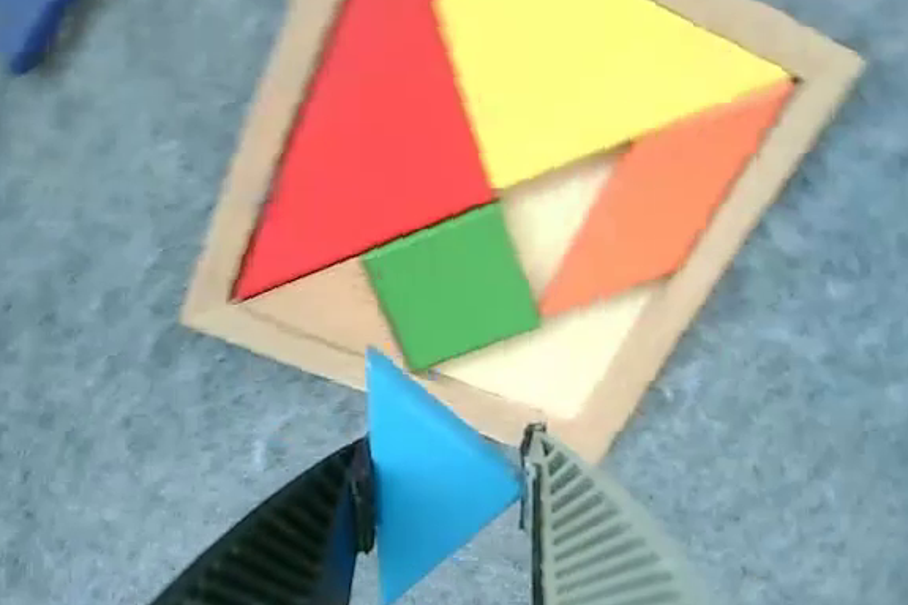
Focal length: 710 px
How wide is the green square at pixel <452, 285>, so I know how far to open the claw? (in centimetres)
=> Best guess: 3.6 centimetres.
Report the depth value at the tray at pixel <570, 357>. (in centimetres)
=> That's 19.7 centimetres.
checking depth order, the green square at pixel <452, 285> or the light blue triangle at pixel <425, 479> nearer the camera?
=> Closer: the light blue triangle
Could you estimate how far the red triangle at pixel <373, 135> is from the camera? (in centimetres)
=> About 16.5 centimetres.
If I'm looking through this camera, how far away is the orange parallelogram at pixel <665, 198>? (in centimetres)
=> Close to 17.0 centimetres.
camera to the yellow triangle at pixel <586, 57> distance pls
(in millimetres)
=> Estimated at 158 millimetres.
